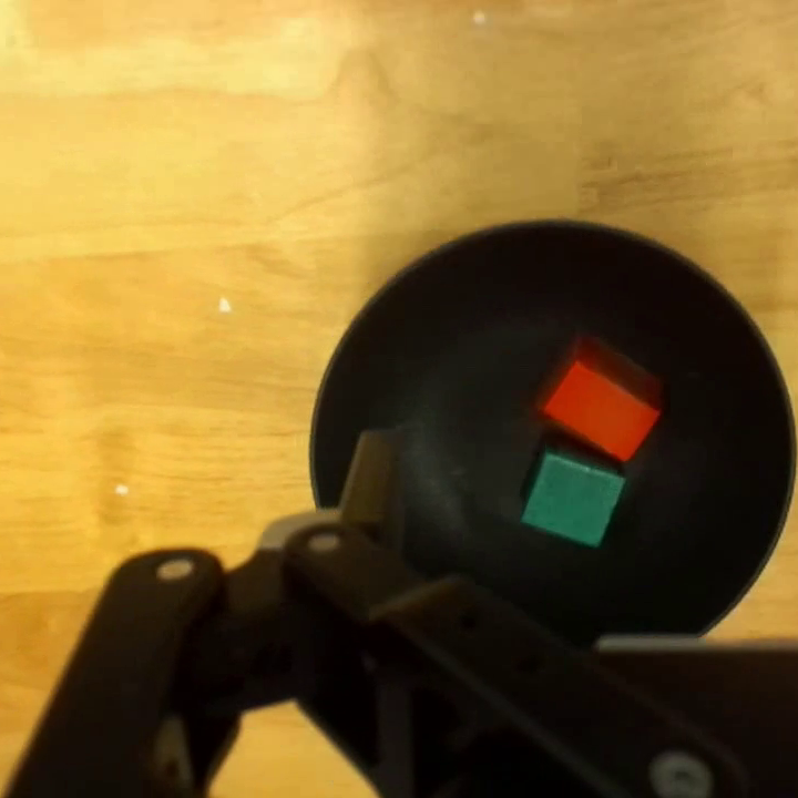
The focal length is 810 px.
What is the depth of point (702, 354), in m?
0.32
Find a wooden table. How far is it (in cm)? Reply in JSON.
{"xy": [43, 366], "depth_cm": 36.0}
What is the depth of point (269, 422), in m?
0.36
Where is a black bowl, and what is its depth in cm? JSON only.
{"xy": [719, 443], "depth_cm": 32.5}
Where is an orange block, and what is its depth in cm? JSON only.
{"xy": [603, 410], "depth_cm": 31.2}
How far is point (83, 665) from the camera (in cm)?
8.9
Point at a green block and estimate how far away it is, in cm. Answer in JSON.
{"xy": [573, 497], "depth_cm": 32.9}
